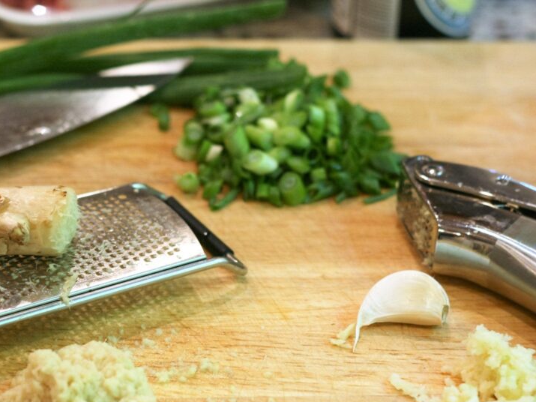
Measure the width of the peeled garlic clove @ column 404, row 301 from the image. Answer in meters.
0.018 m.
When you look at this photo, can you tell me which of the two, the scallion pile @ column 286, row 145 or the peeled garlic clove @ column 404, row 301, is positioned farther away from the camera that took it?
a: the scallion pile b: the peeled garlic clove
a
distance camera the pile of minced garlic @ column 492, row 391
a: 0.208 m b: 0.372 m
b
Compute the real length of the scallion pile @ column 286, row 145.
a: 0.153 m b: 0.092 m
b
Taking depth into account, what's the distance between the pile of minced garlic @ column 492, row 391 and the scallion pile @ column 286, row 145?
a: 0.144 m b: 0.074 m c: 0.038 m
a
